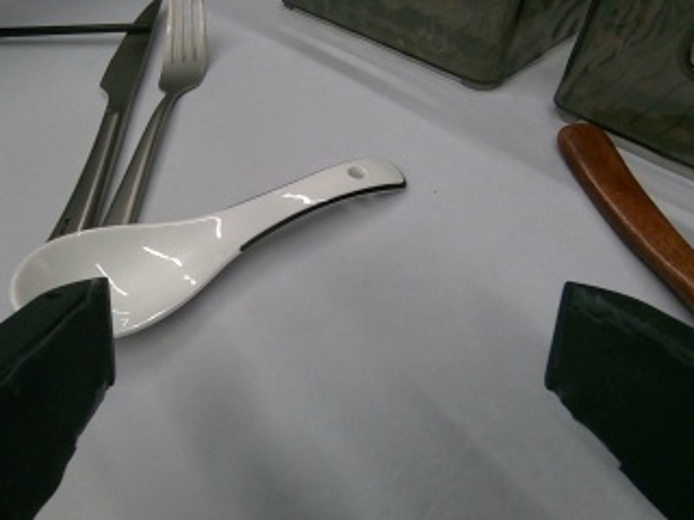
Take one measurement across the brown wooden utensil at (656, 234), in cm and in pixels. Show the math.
Actual span ≈ 1.4 cm
Endpoints: (634, 252), (670, 224)
Span in pixels = √((670 - 634)² + (252 - 224)²) = 46 px
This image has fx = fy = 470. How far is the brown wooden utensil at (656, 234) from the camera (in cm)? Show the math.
Depth = focal length × actual span / span in pixels = 470 × 1.4 / 46 = 14.3 cm
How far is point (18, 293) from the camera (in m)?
0.12
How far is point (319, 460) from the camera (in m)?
0.12
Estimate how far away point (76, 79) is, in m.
0.26
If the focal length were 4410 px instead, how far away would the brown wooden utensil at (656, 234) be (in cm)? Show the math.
Depth = focal length × actual span / span in pixels = 4410 × 1.4 / 46 = 134.2 cm
